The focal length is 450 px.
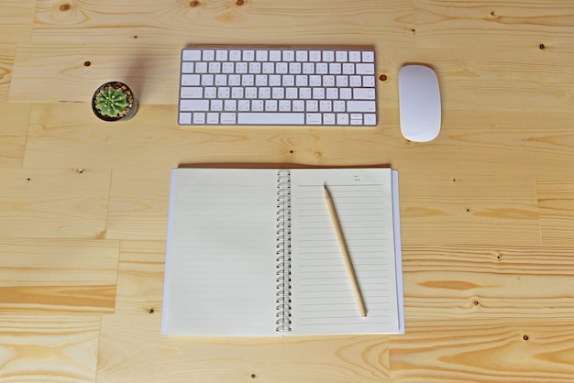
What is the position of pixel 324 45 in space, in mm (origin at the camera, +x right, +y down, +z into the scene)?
(69, -270, 830)

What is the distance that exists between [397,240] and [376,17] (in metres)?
0.42

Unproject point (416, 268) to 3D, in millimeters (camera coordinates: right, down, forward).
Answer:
(213, 127, 738)

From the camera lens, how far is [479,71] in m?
0.82

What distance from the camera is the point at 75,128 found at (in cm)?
79

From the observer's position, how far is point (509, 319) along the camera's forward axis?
720mm

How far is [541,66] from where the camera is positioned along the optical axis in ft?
2.69

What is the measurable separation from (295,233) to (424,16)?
1.56ft

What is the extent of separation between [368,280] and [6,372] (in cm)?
58

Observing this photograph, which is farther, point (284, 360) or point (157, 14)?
point (157, 14)

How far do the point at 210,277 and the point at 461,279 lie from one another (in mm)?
410

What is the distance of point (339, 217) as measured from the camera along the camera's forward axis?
0.75m

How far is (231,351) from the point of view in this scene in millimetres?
711

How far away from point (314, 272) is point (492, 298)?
0.29 m

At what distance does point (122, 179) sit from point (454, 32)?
655mm

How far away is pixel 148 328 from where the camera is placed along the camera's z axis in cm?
72

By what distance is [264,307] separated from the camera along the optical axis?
2.36ft

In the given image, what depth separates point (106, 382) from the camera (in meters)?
0.70

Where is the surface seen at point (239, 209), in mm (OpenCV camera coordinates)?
(-79, 30, 753)
